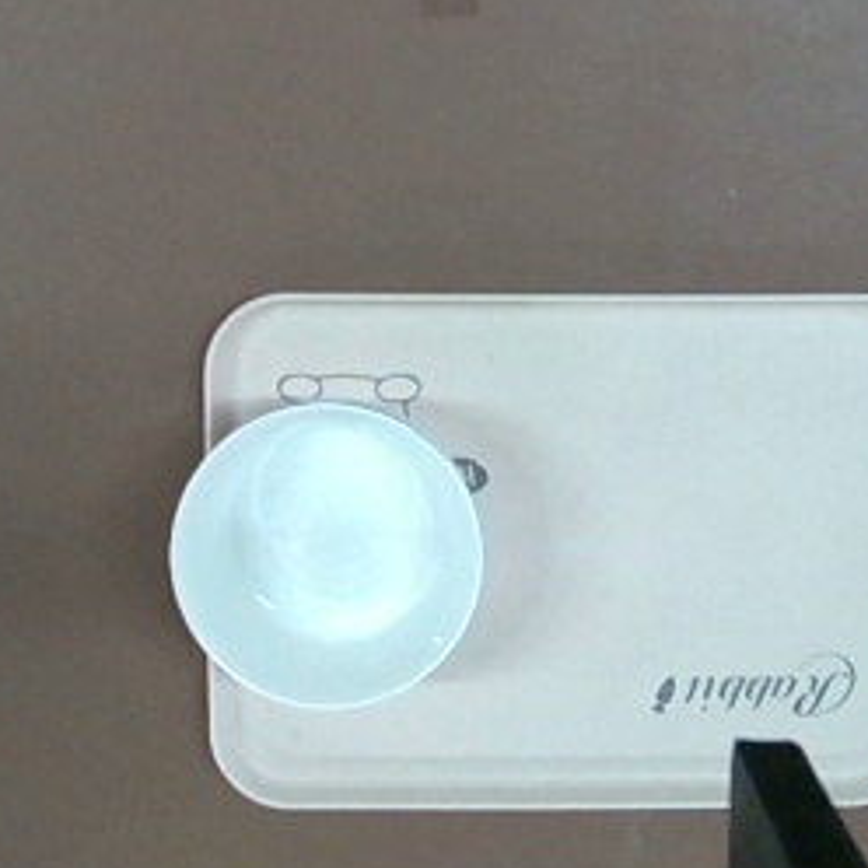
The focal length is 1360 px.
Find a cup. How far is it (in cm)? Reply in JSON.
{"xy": [327, 561], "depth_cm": 55.7}
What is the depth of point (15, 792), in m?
0.581
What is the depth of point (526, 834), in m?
0.583
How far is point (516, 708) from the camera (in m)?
0.577
